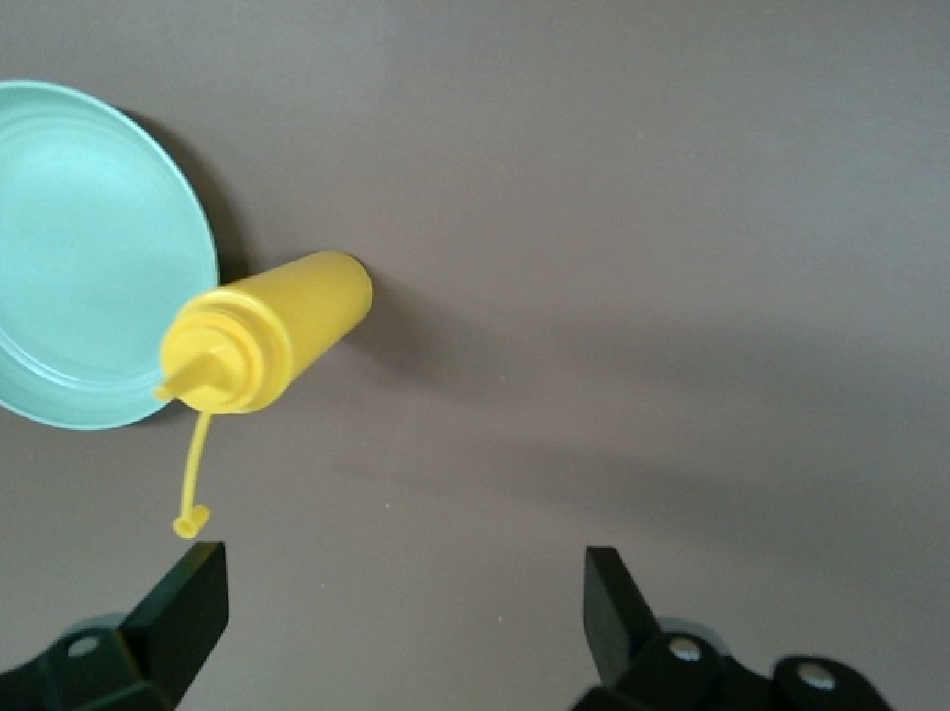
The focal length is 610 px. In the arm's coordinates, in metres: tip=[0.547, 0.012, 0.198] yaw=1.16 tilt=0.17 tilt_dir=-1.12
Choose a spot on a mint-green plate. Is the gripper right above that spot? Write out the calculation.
Mint-green plate: pixel (79, 242)
Spot straight below the gripper: (465, 360)
Error right in the picture ≈ -0.229 m
Error up in the picture ≈ 0.070 m
Picture right, in the arm's axes = (cos(yaw), sin(yaw)) = (cos(1.16), sin(1.16)) = (0.399, 0.917)
Picture up, in the arm's axes = (-sin(yaw), cos(yaw)) = (-0.917, 0.399)
Move = error right × picture right + error up × picture up = -0.229 × (0.399, 0.917) + 0.070 × (-0.917, 0.399) = (-0.156, -0.182) m
Goal = tip + move = (0.547, 0.012) + (-0.156, -0.182) = (0.391, -0.170) m
Length of the move = √((-0.156)² + (-0.182)²) = 0.240 m
Lined up (within 0.02 m)? 0.240 ≥ 0.02, so no
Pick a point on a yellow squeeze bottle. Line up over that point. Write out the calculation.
Yellow squeeze bottle: pixel (239, 342)
Spot straight below the gripper: (465, 360)
Error right in the picture ≈ -0.066 m
Error up in the picture ≈ 0.048 m
Picture right, in the arm's axes = (cos(yaw), sin(yaw)) = (cos(1.16), sin(1.16)) = (0.399, 0.917)
Picture up, in the arm's axes = (-sin(yaw), cos(yaw)) = (-0.917, 0.399)
Move = error right × picture right + error up × picture up = -0.066 × (0.399, 0.917) + 0.048 × (-0.917, 0.399) = (-0.070, -0.041) m
Goal = tip + move = (0.547, 0.012) + (-0.070, -0.041) = (0.477, -0.029) m
Length of the move = √((-0.070)² + (-0.041)²) = 0.081 m
Already lined up (within 0.02 m)? 0.081 ≥ 0.02, so no
